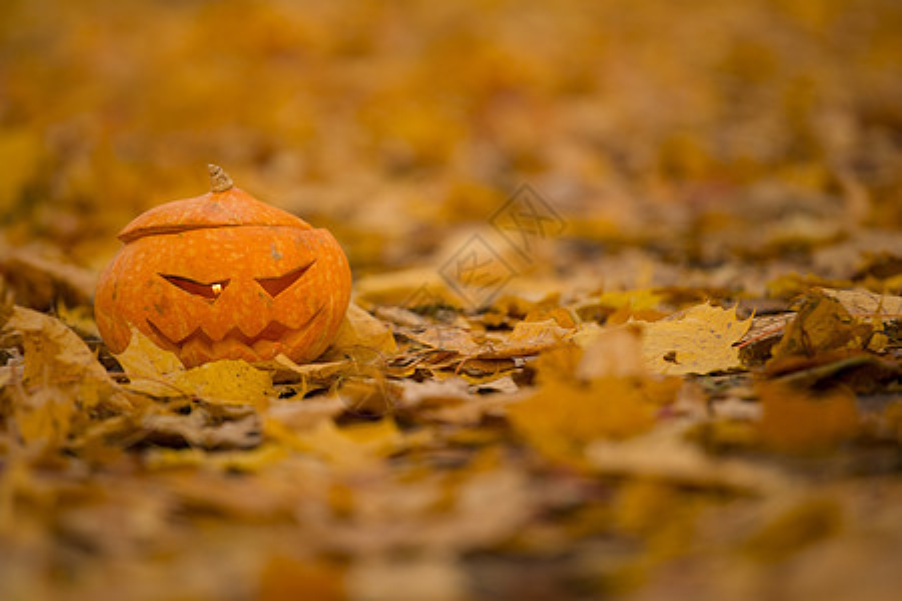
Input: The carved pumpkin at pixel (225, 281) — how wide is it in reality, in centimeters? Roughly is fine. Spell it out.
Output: Nineteen centimetres
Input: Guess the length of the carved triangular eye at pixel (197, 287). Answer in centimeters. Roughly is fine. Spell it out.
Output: Five centimetres
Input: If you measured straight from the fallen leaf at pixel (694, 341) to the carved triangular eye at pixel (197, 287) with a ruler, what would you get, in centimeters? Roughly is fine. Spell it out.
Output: Thirty-seven centimetres
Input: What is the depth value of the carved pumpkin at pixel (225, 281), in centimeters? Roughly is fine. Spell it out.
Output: Seventy-three centimetres
